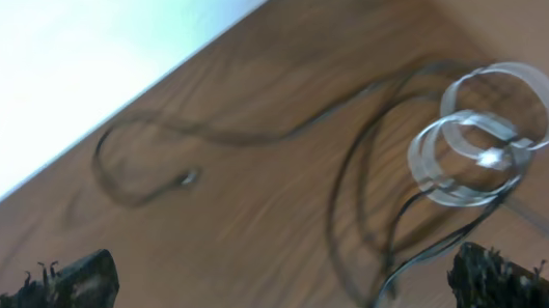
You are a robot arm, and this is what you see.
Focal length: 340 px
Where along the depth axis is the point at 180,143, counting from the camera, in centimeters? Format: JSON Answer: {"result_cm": 44.7}
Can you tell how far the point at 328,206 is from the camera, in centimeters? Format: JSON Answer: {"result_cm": 38.7}
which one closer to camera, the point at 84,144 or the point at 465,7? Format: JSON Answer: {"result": "point at 465,7"}
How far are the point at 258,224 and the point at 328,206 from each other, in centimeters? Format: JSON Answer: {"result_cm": 8.5}
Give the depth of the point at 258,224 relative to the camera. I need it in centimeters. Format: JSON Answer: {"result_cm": 39.9}
